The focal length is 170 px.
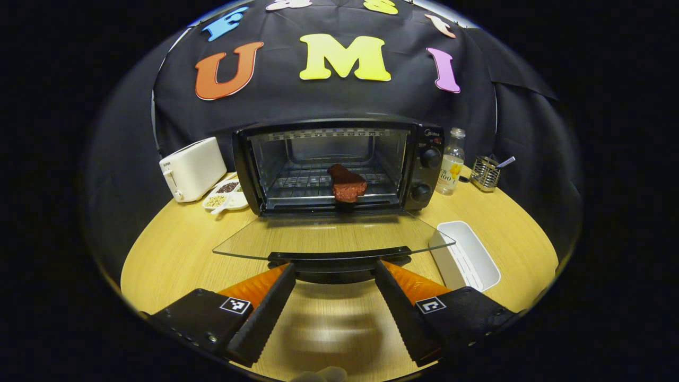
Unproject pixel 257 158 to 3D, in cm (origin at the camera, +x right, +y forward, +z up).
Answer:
(-14.1, 27.0, 7.3)

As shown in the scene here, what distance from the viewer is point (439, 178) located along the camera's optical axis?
0.373 metres

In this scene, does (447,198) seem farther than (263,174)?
Yes

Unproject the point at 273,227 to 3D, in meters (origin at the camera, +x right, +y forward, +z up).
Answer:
(-0.122, 0.301, -0.071)

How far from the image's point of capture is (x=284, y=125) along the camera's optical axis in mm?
215

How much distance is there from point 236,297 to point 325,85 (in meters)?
0.677

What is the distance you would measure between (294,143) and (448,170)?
1.407 ft

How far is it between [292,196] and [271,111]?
427mm

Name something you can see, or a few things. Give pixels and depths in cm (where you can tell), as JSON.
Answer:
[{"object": "white toaster", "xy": [192, 168]}, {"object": "food", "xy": [347, 183], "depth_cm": 29.9}, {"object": "electric oven", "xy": [339, 162]}, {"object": "wire holder", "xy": [485, 173]}, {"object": "bottle", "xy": [451, 168], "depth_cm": 33.6}, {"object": "round wooden tabletop", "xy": [175, 249]}]

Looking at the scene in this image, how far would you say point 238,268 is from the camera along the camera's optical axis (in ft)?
0.699

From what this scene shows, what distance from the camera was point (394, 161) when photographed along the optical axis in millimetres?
299

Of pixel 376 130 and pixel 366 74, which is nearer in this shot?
pixel 376 130

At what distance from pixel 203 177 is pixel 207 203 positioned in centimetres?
11.7

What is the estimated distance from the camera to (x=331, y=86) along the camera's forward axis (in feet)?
1.647

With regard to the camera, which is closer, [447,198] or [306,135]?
[306,135]

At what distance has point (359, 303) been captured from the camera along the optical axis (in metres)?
0.170

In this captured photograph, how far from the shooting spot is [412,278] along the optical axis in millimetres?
102

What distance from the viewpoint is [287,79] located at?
0.465 metres
